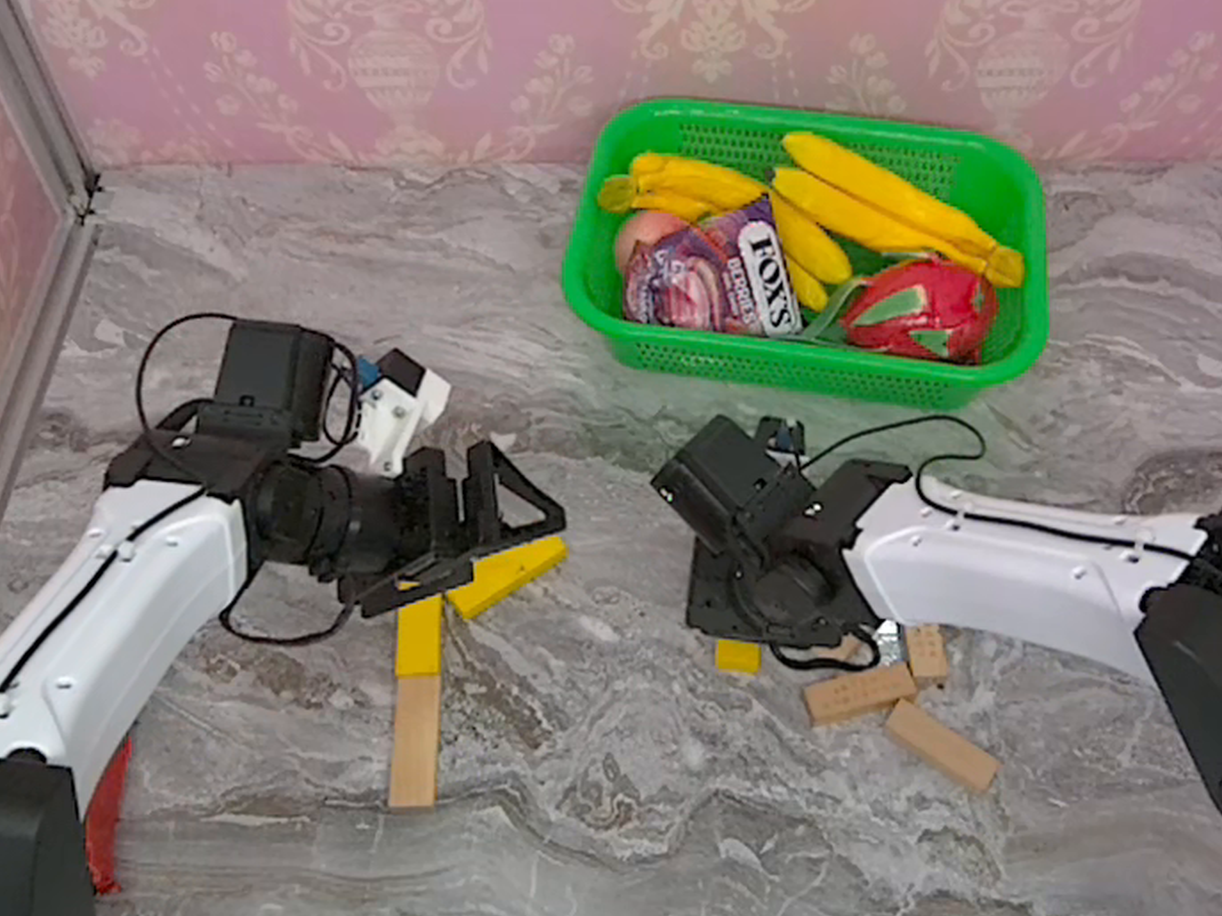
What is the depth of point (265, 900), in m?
0.835
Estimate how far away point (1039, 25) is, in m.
1.131
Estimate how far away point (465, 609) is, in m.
0.951
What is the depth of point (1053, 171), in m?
1.241
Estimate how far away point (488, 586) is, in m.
0.963
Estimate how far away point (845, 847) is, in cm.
85.3
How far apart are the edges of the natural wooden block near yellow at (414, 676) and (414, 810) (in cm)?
8.6
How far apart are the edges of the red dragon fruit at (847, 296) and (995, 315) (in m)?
0.114
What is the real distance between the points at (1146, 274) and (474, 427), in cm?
59.9
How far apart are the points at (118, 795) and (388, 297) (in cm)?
44.8
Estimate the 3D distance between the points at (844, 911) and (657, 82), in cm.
68.1
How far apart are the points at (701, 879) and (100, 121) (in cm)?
85.3
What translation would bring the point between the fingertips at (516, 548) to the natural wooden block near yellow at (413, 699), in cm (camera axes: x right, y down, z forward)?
-7.7, 11.6, 6.8
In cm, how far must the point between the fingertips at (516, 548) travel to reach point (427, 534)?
10.8
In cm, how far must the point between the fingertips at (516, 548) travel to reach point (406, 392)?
12.3
